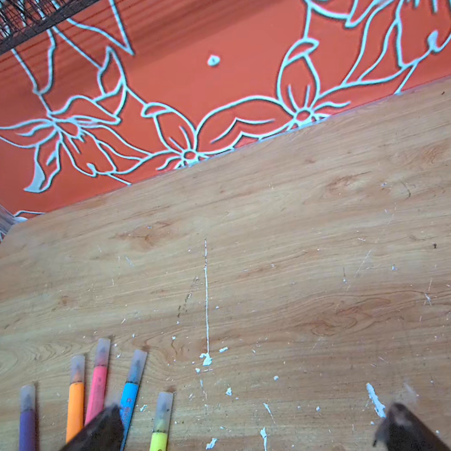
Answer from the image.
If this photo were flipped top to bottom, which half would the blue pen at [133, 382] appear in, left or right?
left
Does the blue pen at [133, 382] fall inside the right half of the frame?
no
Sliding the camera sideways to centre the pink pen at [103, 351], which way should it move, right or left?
left
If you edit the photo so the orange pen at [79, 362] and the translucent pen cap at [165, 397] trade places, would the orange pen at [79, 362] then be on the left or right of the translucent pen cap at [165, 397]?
right
